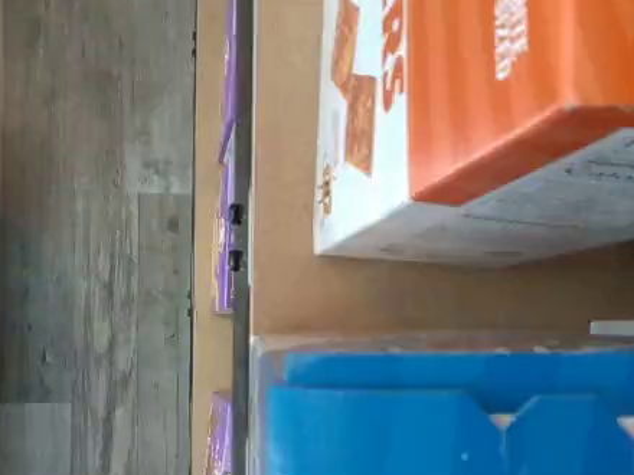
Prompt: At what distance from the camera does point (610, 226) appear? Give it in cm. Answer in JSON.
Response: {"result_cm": 22}

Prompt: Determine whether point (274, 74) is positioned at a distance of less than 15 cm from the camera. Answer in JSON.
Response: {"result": false}

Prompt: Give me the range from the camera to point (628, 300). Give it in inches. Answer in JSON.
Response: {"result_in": 13}

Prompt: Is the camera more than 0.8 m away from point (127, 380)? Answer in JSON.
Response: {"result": true}

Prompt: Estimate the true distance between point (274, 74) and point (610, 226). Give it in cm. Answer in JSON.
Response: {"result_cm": 16}

